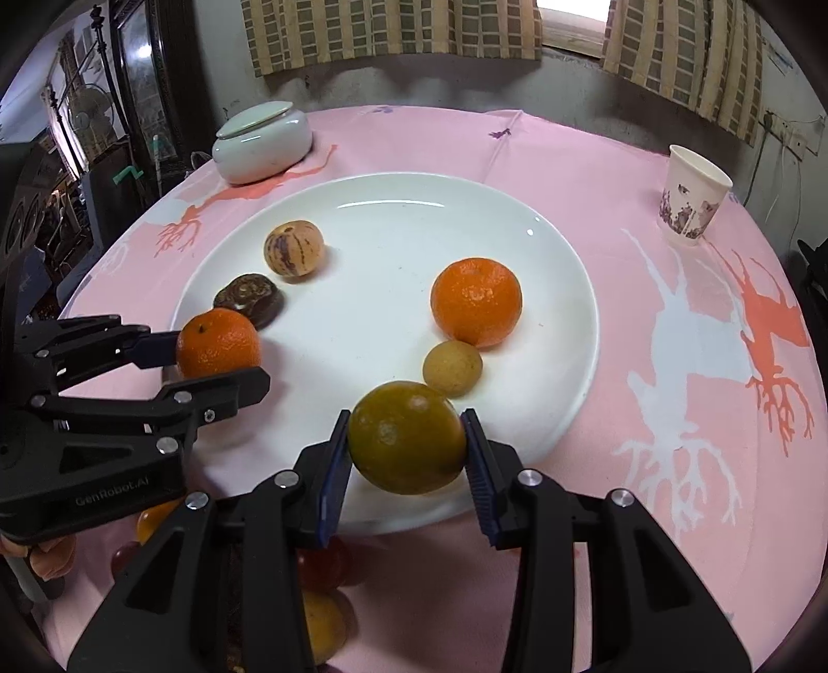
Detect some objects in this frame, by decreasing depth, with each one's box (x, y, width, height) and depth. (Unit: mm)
1. white ceramic jar: [212, 101, 100, 84], 294 mm
2. large white plate: [171, 173, 428, 361], 186 mm
3. small yellow-brown fruit: [264, 220, 61, 57], 184 mm
4. dark brown dried fruit: [213, 273, 72, 57], 176 mm
5. small yellow-brown fruit: [423, 341, 60, 57], 138 mm
6. red fruit: [297, 537, 54, 55], 98 mm
7. yellow fruit: [348, 381, 118, 114], 91 mm

